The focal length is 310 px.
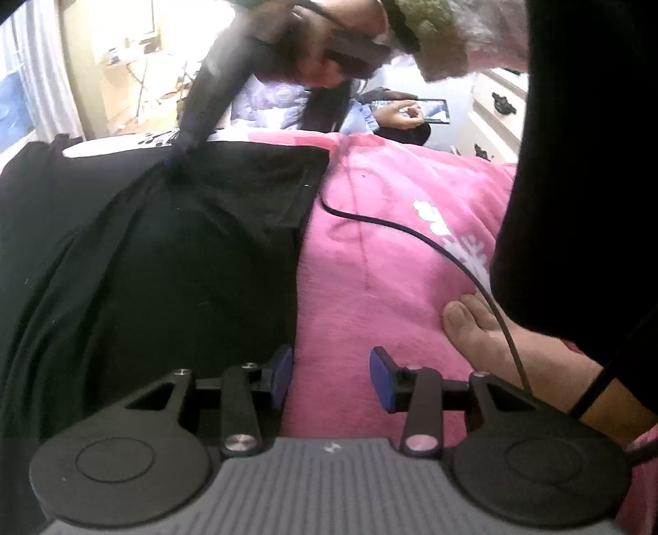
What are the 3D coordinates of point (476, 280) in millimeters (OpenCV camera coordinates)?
(97, 0, 192)

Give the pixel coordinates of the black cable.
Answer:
(432, 243)

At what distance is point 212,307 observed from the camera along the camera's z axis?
15.7 cm

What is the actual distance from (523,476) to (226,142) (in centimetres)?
29.8

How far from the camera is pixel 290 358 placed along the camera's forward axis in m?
0.131

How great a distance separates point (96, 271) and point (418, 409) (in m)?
0.198

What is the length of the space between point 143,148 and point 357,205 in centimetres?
22.3

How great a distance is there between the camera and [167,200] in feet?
0.658

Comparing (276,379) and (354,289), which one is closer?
(276,379)

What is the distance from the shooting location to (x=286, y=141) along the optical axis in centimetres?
26.7

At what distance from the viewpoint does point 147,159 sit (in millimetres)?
231

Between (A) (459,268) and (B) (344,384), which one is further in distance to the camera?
(A) (459,268)

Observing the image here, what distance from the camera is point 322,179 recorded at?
0.760 feet

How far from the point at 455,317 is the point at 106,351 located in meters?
0.204

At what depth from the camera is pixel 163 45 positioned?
3.920 feet

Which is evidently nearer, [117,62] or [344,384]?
[344,384]

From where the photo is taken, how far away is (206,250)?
17.8 cm

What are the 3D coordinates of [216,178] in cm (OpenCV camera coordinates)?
(-9.1, -8.0, 22.0)
